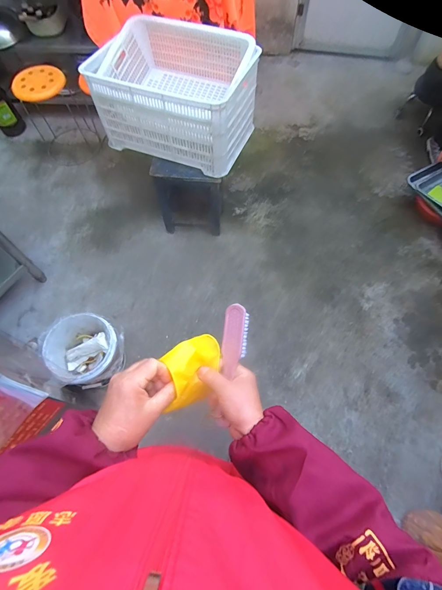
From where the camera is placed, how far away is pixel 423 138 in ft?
6.296

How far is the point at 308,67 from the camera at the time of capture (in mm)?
2177

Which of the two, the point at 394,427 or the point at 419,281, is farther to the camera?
the point at 419,281

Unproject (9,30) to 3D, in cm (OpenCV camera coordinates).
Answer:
(-117.1, -146.5, 168.3)

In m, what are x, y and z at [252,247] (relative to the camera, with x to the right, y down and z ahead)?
(0.167, -0.250, 1.598)

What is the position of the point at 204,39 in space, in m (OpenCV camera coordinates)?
(-0.066, -1.021, 1.213)

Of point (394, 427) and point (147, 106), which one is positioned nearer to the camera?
point (147, 106)

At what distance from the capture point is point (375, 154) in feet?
6.161

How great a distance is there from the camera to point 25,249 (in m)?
1.593

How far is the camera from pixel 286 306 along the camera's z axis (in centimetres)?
147.5

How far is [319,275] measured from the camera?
1.548 m

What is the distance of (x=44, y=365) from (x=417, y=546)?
1.092m

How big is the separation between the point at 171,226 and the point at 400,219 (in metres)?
1.281

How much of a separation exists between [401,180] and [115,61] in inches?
63.95

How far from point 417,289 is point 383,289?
0.549ft

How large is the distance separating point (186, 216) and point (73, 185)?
0.744 m

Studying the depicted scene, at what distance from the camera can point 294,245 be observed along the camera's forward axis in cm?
162.2

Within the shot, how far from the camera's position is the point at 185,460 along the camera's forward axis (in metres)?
0.318

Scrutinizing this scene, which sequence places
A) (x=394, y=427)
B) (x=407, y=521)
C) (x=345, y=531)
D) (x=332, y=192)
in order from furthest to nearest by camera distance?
(x=332, y=192) > (x=394, y=427) > (x=407, y=521) > (x=345, y=531)

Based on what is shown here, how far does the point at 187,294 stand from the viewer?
4.957 ft

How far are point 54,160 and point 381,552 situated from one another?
7.467 feet

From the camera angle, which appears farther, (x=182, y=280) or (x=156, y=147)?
(x=182, y=280)

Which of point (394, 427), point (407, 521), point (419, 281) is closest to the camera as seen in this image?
point (407, 521)
